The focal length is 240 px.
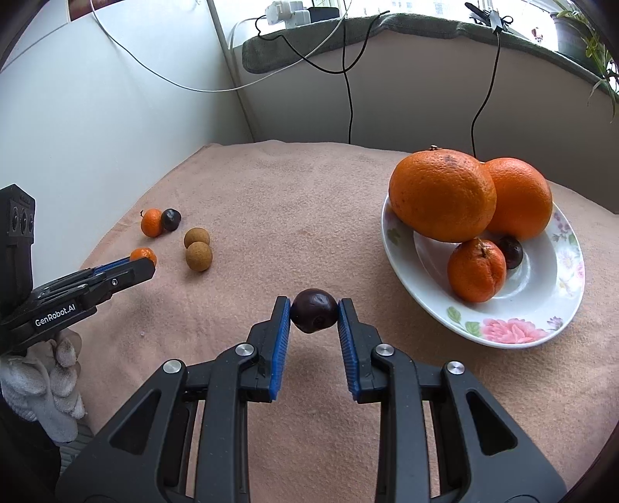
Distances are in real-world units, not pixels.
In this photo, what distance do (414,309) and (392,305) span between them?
0.051 ft

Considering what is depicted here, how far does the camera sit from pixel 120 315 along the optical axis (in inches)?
7.05

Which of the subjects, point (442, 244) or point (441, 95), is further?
point (441, 95)

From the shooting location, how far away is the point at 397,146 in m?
0.391

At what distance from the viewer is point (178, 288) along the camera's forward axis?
0.190 m

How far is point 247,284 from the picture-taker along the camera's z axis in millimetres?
182

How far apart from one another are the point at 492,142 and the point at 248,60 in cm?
48.9

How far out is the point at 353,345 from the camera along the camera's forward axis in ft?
0.268

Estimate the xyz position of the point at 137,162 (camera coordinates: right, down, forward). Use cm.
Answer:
(-29.1, -13.7, 30.3)

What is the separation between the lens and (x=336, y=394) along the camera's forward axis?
113 millimetres

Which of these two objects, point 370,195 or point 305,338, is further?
point 370,195

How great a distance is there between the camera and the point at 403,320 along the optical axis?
0.450 ft

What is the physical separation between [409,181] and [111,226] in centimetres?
41.3

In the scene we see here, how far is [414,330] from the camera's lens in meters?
0.131

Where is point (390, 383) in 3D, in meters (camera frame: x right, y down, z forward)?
(0.024, 0.042, 0.061)

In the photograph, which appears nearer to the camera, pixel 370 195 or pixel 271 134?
pixel 370 195

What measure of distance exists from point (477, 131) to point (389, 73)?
0.576 ft

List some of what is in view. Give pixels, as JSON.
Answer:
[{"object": "flowered plate", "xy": [542, 329]}]
